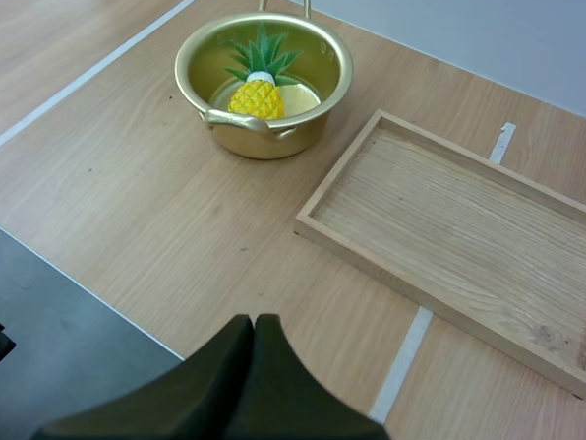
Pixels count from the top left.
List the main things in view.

Pot, toy pineapple, wooden tray, table, gripper.

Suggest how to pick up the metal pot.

Grip it by a handle.

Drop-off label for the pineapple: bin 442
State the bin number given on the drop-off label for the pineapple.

The label gives bin 442.

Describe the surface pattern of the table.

The table has a light brown wood-grain pattern.

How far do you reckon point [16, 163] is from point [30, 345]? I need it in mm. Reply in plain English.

From point [16, 163] to point [30, 345] it is 840 millimeters.

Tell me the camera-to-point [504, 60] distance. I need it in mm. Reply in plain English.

The distance between the lens and point [504, 60] is 435 millimeters.

